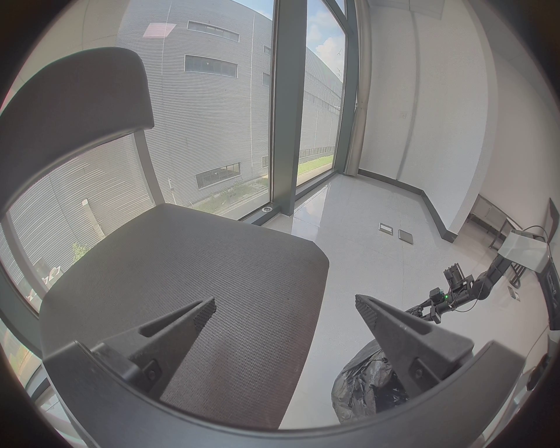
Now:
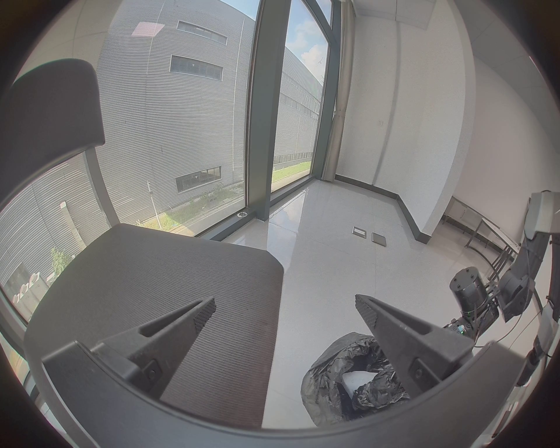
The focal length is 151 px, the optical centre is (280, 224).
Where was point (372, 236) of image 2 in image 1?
[398, 233]
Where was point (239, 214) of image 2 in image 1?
[264, 209]
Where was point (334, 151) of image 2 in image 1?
[357, 145]
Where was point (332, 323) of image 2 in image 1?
[360, 322]
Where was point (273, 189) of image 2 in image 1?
[297, 183]
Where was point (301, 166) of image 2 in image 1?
[320, 161]
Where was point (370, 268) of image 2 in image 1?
[398, 267]
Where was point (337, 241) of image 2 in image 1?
[364, 238]
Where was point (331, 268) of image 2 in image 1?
[359, 266]
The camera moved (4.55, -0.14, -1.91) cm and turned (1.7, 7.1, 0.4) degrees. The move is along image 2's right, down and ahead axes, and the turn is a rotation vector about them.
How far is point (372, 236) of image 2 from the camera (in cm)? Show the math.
Match in image 1: (398, 233)
Lens distortion: too large to triangulate
Estimated depth ~ 106.1 cm
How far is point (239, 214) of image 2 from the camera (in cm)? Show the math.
Match in image 1: (264, 209)
Lens distortion: small
With the camera's turn undone = (264, 209) rotated by (-1.7, -7.1, -0.4) degrees = (245, 213)
Shift in x = 245 - 239 = 6 px, too small to triangulate
Estimated depth ~ 100.4 cm
